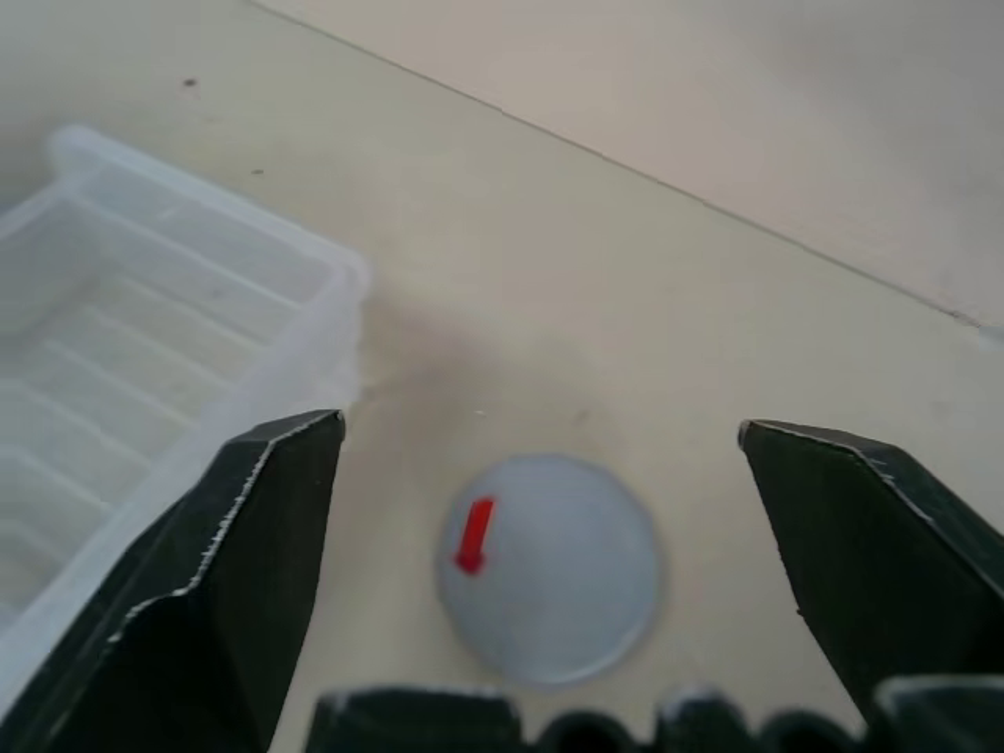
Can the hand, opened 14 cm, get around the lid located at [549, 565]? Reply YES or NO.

YES

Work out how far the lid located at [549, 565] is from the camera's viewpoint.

roughly 259 mm

